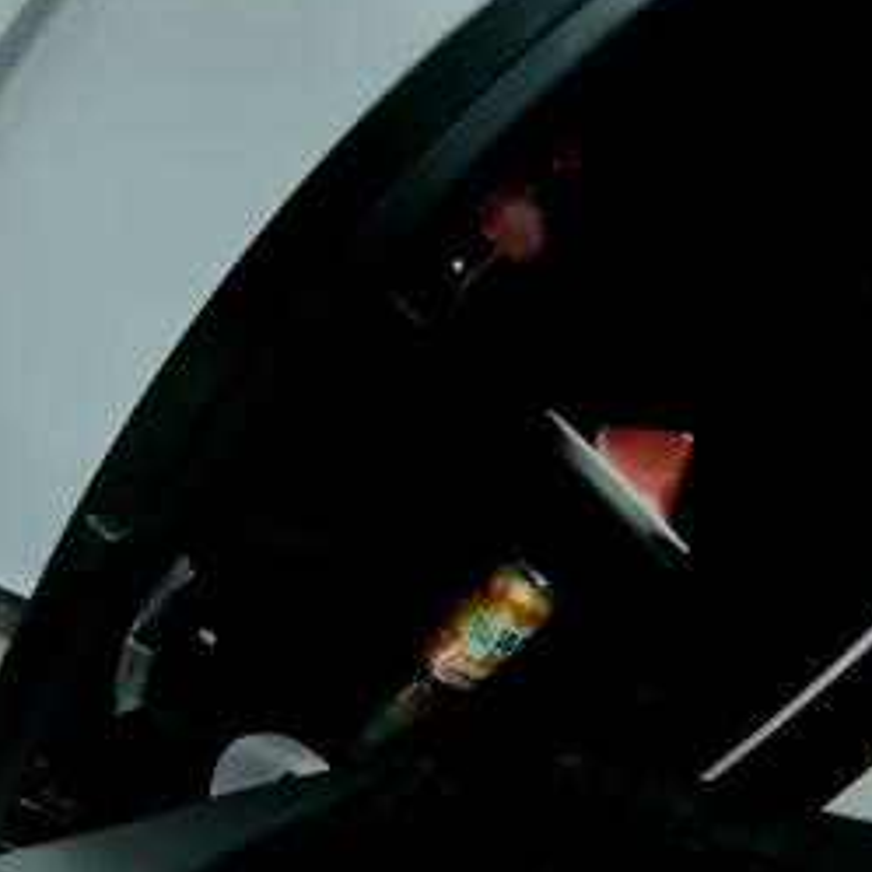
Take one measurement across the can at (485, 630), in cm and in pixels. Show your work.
Actual span: about 12.2 cm
Endpoints: (437, 679), (541, 575)
Span in pixels = sqrt((541 - 437)^2 + (679 - 575)^2) = 147 px
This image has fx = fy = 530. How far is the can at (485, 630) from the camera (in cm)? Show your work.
Depth = focal length * actual span / span in pixels = 530 * 12.2 / 147 = 44.0 cm
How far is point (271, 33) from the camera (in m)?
0.34
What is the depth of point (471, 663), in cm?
41.9
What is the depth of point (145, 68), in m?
0.32
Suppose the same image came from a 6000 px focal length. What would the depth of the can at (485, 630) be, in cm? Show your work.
Depth = focal length * actual span / span in pixels = 6000 * 12.2 / 147 = 498.0 cm
